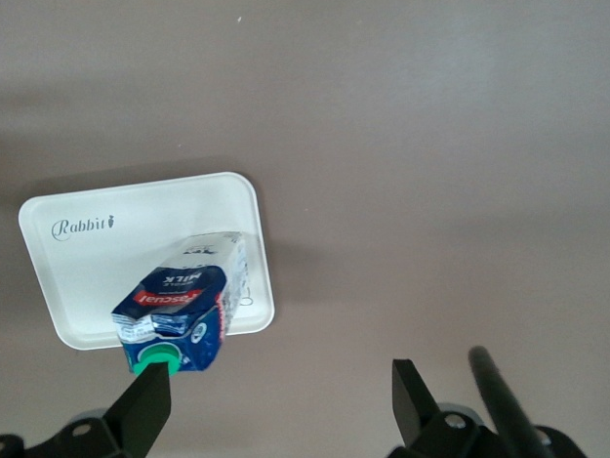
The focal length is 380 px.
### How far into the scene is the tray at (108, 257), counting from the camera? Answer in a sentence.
The range from the camera to the tray at (108, 257) is 49.1cm.

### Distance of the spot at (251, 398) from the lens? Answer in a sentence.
The z-distance from the camera to the spot at (251, 398) is 55.9cm.

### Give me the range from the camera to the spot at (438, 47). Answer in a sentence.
The camera's distance to the spot at (438, 47) comes out to 42.2cm.

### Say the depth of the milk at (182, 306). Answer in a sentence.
In camera coordinates, the milk at (182, 306) has a depth of 31.5cm.

